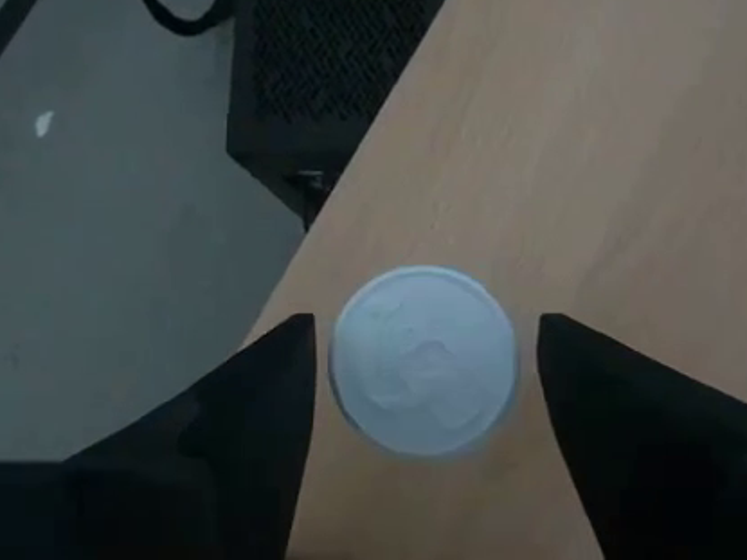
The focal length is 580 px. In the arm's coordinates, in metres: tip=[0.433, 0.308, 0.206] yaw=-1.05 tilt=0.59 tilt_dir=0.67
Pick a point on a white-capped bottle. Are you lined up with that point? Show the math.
White-capped bottle: at (423, 361)
Where the gripper would land: (429, 342)
Error right in the image ≈ -0.001 m
Error up in the image ≈ -0.003 m
Image right, in the arm's axes = (cos(yaw), sin(yaw)) = (cos(-1.05), sin(-1.05)) = (0.498, -0.867)
Image up, in the arm's axes = (-sin(yaw), cos(yaw)) = (0.867, 0.498)
Move = error right × image right + error up × image up = -0.001 × (0.498, -0.867) + (-0.003) × (0.867, 0.498) = (-0.003, -0.001) m
New position = tip + move = (0.433, 0.308) + (-0.003, -0.001) = (0.430, 0.307) m
Length of the move = √((-0.003)² + (-0.001)²) = 0.003 m
Lined up (within 0.02 m)? 0.003 < 0.02, so yes
